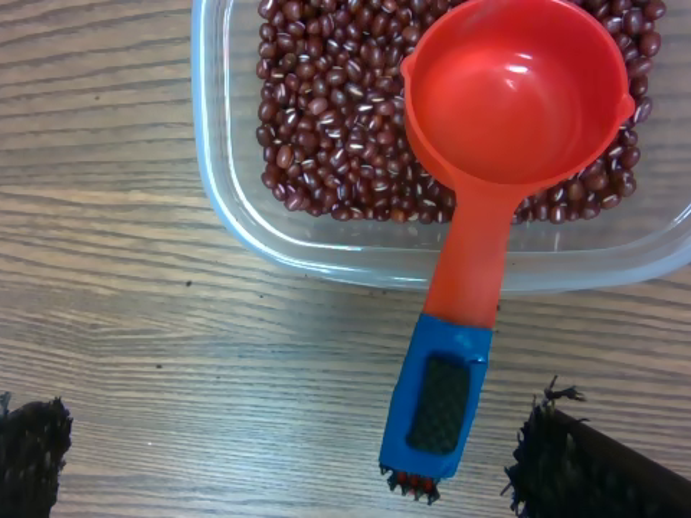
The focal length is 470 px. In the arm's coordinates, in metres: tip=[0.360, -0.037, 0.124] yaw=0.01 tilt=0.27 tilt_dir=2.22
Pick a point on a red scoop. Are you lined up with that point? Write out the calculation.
Red scoop: at (518, 94)
Where the gripper would land: (346, 273)
Offset right in the image ~ 0.059 m
Offset up in the image ~ 0.074 m
Image right, in the arm's axes = (cos(yaw), sin(yaw)) = (cos(0.01), sin(0.01)) = (1.000, 0.010)
Image up, in the arm's axes = (-sin(yaw), cos(yaw)) = (-0.010, 1.000)
Move = offset right * image right + offset up * image up = 0.059 * (1.000, 0.010) + 0.074 * (-0.010, 1.000) = (0.058, 0.075) m
New position = tip + move = (0.360, -0.037) + (0.058, 0.075) = (0.418, 0.038) m
Distance to move = sqrt(0.058**2 + 0.075**2) = 0.095 m
Lined up (within 0.02 m)? 0.095 >= 0.02, so no
